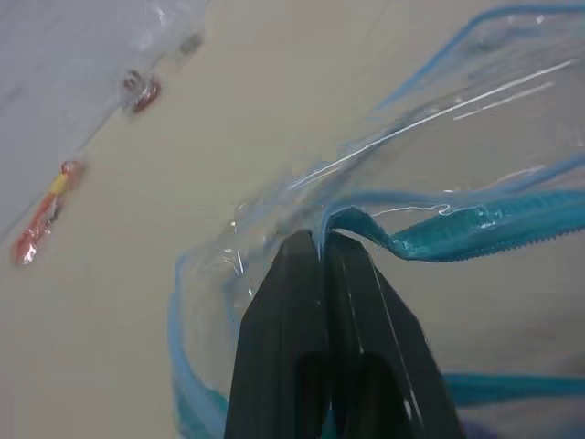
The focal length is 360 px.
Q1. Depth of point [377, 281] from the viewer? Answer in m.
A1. approximately 0.072 meters

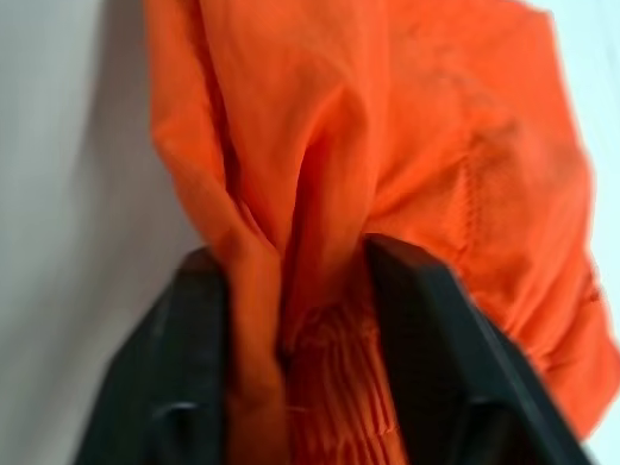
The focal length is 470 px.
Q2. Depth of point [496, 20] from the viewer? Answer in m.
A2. approximately 0.173 meters

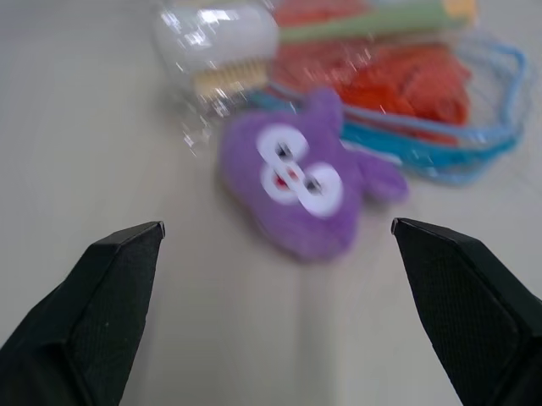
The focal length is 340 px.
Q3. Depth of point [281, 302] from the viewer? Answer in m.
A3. approximately 0.167 meters

